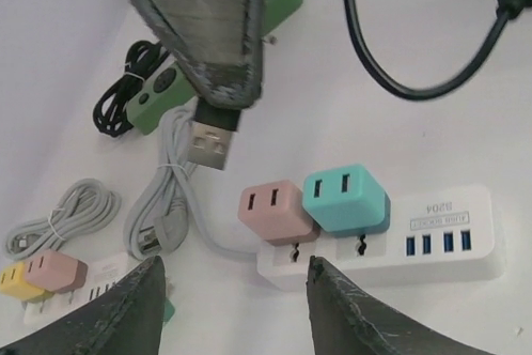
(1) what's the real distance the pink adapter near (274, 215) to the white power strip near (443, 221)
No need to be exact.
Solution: I get 10 cm.
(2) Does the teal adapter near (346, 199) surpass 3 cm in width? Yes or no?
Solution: Yes
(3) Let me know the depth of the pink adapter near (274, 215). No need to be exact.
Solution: Its depth is about 29 cm.
